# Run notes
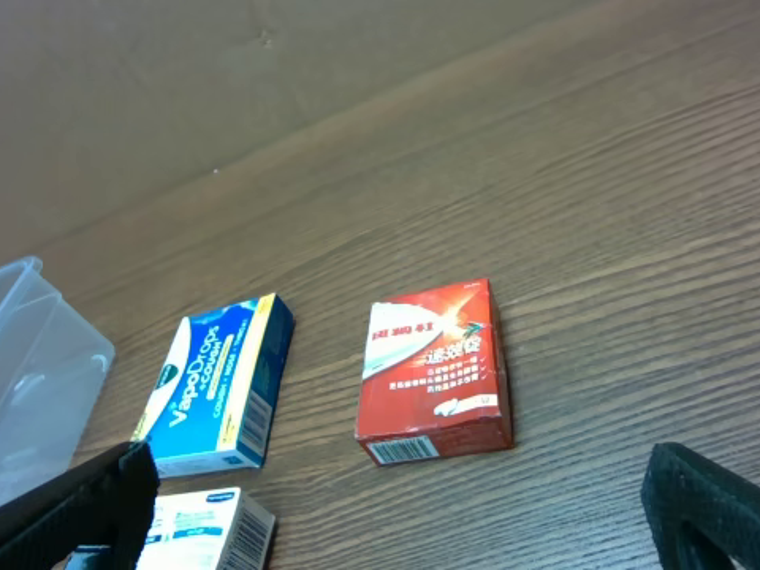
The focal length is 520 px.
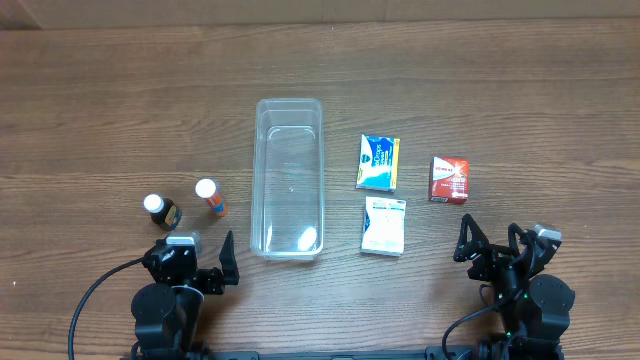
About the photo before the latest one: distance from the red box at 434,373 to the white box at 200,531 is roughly 13.0 cm
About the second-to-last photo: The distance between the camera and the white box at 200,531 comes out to 23.2 cm.
